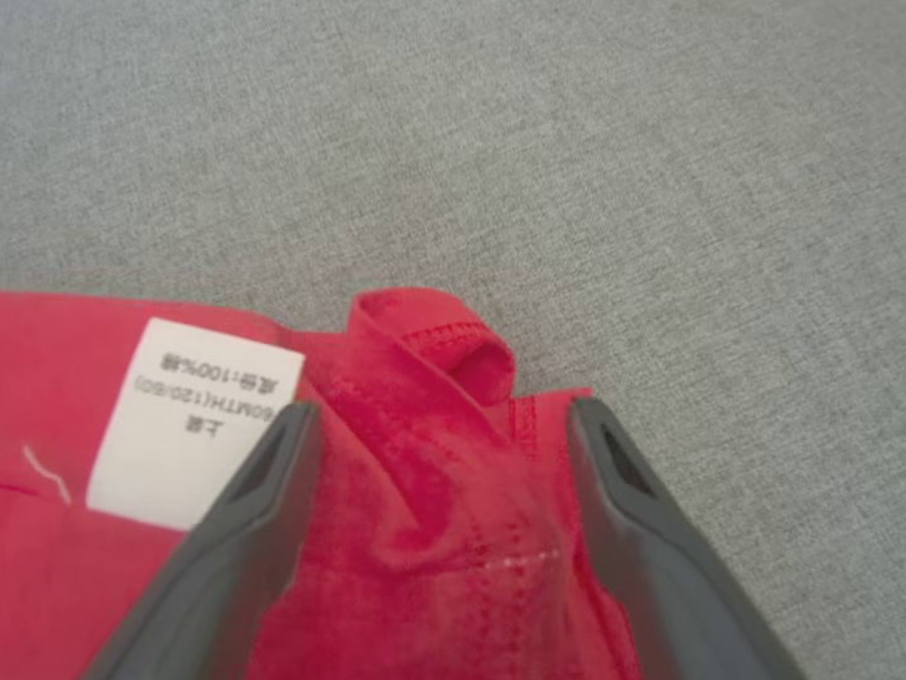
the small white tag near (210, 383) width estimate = 2.2 centimeters
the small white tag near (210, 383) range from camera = 9.6 centimeters
